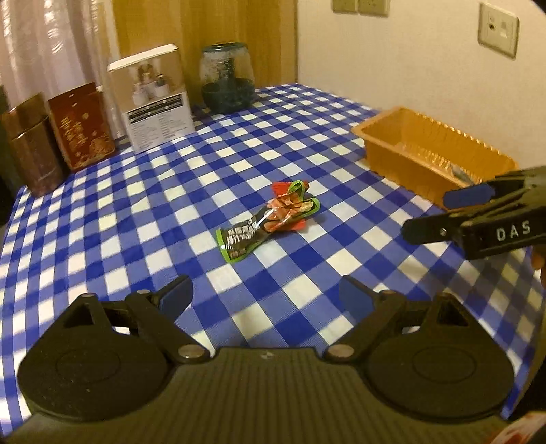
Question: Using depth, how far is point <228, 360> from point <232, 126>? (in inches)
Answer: Looks like 19.5 inches.

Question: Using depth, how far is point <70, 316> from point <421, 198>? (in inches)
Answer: Looks like 15.2 inches.

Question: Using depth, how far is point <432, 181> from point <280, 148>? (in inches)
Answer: Looks like 9.9 inches.

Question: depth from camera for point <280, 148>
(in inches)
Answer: Estimated at 16.6 inches.

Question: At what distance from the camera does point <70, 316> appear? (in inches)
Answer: Estimated at 2.5 inches.

